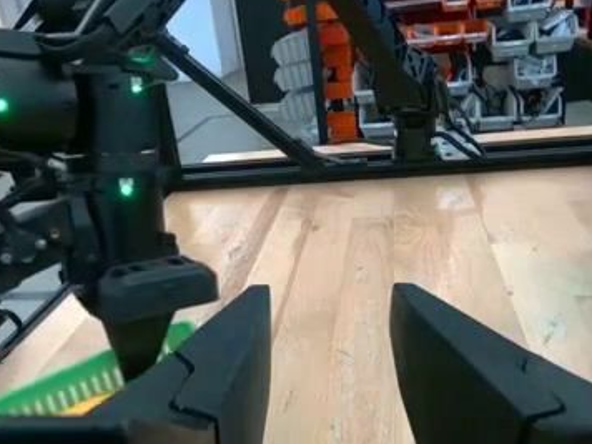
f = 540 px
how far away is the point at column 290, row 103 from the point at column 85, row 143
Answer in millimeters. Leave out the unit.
2689

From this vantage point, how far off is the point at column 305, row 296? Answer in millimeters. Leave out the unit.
487

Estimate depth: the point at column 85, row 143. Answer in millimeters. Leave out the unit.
290

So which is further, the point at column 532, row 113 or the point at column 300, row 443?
point at column 532, row 113

